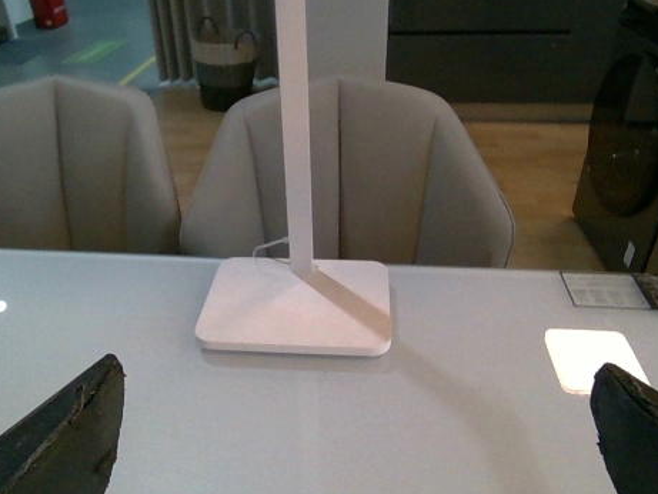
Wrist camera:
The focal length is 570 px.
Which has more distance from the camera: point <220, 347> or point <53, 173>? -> Point <53, 173>.
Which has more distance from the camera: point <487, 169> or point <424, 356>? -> Point <487, 169>.
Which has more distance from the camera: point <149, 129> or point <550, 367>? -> Point <149, 129>.
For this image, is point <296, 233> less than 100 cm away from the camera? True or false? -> True.
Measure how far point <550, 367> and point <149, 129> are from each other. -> 69 cm.
